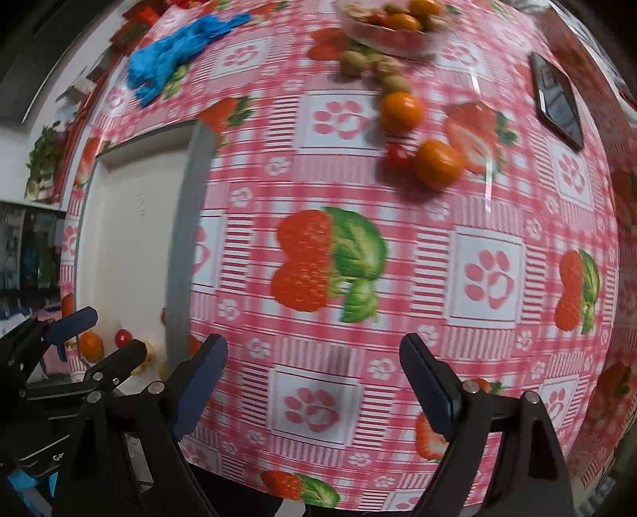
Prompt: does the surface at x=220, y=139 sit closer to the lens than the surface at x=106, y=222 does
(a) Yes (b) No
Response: a

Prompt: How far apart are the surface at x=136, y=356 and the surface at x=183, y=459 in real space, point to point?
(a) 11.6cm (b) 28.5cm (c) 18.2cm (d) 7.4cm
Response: a

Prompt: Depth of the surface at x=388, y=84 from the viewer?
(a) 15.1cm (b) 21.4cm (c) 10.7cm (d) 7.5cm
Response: a

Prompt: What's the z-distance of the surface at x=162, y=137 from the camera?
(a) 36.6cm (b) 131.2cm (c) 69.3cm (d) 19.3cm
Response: d

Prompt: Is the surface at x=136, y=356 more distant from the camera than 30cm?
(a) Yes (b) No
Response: b

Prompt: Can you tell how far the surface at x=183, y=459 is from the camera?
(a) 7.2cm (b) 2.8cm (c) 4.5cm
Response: c

